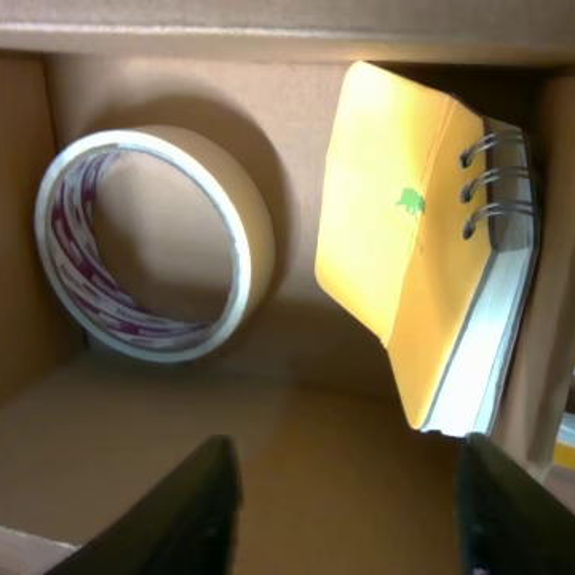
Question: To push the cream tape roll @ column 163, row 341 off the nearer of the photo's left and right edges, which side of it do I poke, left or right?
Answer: right

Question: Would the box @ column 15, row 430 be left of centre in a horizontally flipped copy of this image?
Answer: no

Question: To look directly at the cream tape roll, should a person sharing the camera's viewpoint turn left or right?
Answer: left

